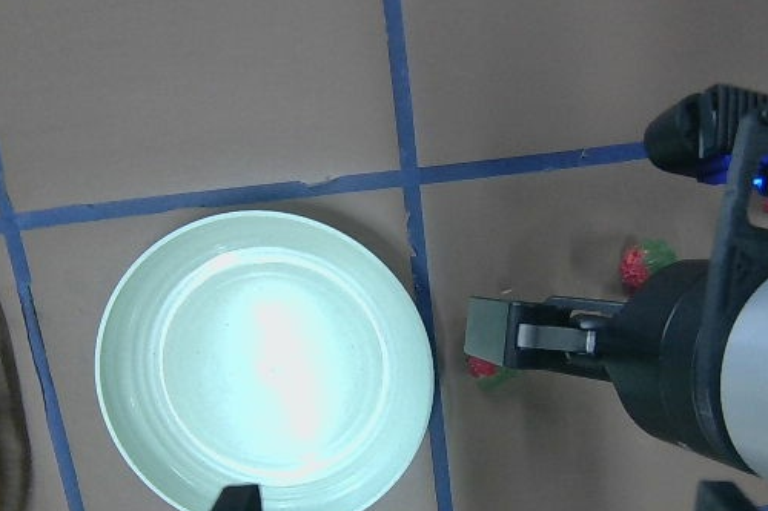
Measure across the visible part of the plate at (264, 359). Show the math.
Real span ≈ 19.7 cm
Opposite edges: (98, 333), (429, 408)
Span in pixels = √((429 − 98)² + (408 − 333)²) = 339 px
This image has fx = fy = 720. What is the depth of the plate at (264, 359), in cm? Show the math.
Depth = focal length × real span / span in pixels = 720 × 19.7 / 339 = 41.8 cm
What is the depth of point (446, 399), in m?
0.446
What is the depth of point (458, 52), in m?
0.398
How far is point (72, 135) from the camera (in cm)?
40.9
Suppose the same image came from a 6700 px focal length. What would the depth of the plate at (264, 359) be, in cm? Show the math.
Depth = focal length × real span / span in pixels = 6700 × 19.7 / 339 = 389.4 cm
